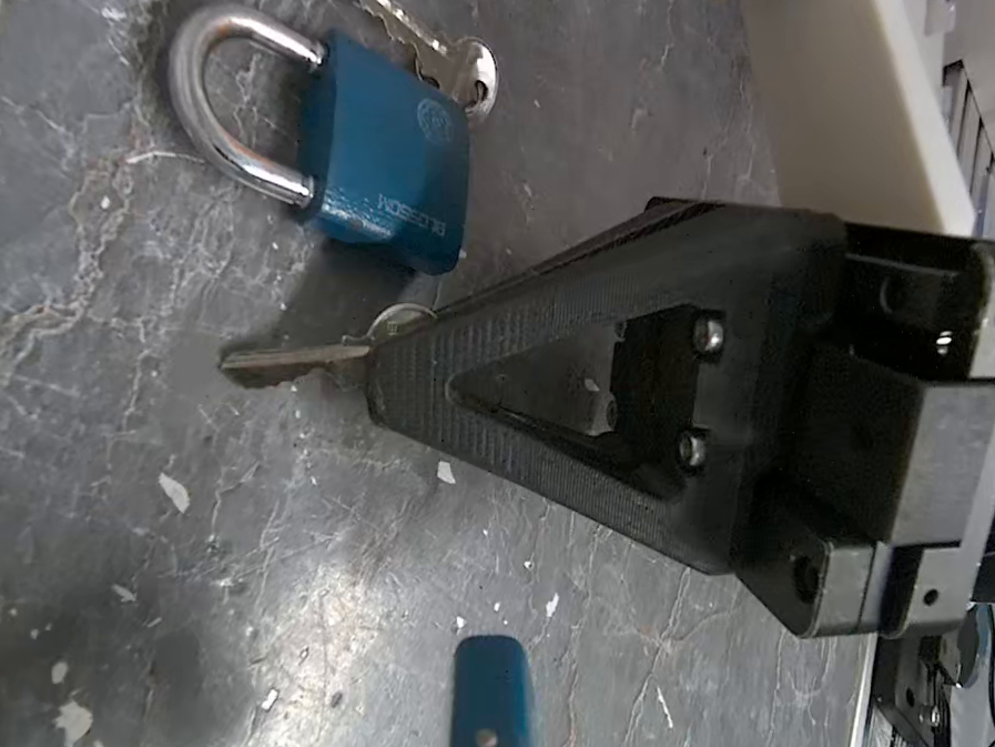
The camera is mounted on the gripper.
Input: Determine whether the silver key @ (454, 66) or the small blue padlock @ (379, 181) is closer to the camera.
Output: The small blue padlock.
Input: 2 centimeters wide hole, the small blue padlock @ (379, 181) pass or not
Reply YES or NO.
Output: NO.
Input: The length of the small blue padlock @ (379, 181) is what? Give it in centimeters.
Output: 6.2 centimeters.
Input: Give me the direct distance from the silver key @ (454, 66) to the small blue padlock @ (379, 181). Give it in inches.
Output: 1.8 inches.
